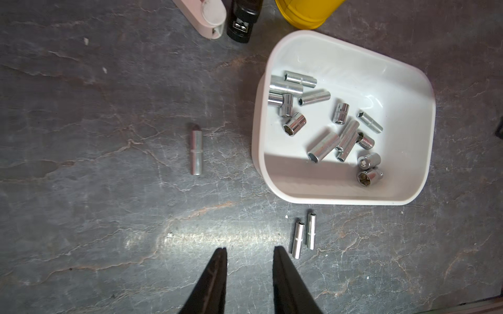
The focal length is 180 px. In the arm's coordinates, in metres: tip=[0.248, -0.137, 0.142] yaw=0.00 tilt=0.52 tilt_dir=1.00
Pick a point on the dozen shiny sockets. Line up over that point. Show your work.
Dozen shiny sockets: pixel (324, 145)
Going straight down, the gripper lands at: (218, 194)
Gap right in the picture ~ 0.144 m
Gap up in the picture ~ 0.058 m
Picture right, in the arm's axes = (cos(yaw), sin(yaw)) = (cos(0.00), sin(0.00)) = (1.000, 0.000)
Picture up, in the arm's axes = (-sin(yaw), cos(yaw)) = (0.000, 1.000)
Move = gap right * picture right + gap up * picture up = 0.144 * (1.000, 0.000) + 0.058 * (0.000, 1.000) = (0.144, 0.058) m
New position = tip + move = (0.248, -0.137) + (0.144, 0.058) = (0.392, -0.079) m
Length of the move = sqrt(0.144**2 + 0.058**2) = 0.155 m
Lined up before moving (within 0.02 m)? 0.155 >= 0.02, so no
